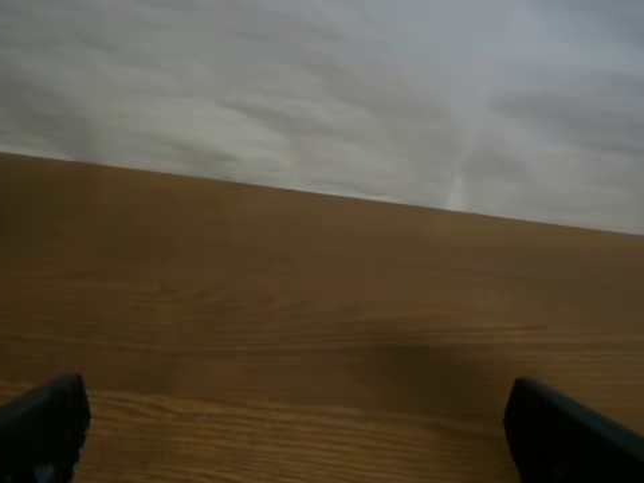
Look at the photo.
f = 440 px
Question: How far back from the lens is the point at column 599, row 235?
A: 45.6cm
B: 69.6cm
C: 106.1cm
D: 29.9cm
Answer: B

Question: Checking: how far is the pale wall at pixel column 301, row 94 from my camera right now?
A: 100.8cm
B: 58.1cm
Answer: B

Question: Does the camera see the point at column 599, row 395 from a shorter distance than the point at column 293, row 23?
A: Yes
B: No
Answer: A

Question: How far do you reckon the pale wall at pixel column 301, row 94 is from the point at column 599, row 235?
A: 30.1cm
B: 141.1cm
C: 84.3cm
D: 50.3cm
Answer: D

Question: Is it the case that the point at column 15, row 213 is closer to the camera than the point at column 260, row 189?
A: No
B: Yes
Answer: B

